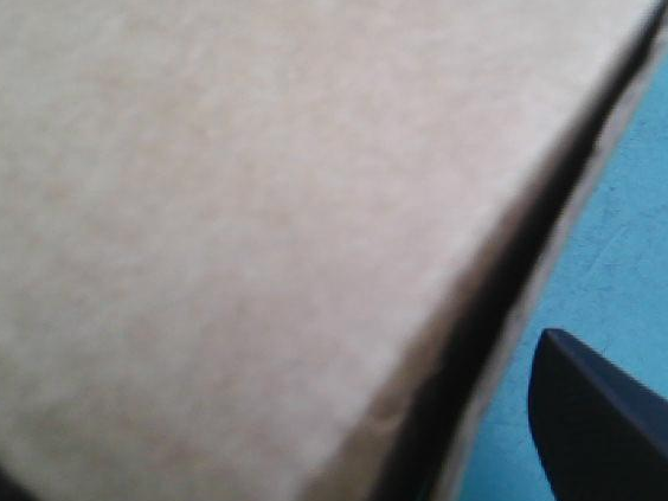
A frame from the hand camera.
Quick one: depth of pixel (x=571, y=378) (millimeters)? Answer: 102
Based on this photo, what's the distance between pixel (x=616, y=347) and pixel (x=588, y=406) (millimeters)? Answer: 152
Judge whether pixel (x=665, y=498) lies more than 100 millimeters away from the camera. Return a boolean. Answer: false
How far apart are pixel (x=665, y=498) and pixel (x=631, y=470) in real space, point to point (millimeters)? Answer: 9
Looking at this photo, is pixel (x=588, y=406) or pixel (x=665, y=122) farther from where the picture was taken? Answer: pixel (x=665, y=122)
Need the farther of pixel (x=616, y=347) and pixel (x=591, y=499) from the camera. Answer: pixel (x=616, y=347)
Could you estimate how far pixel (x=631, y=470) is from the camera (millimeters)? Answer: 84
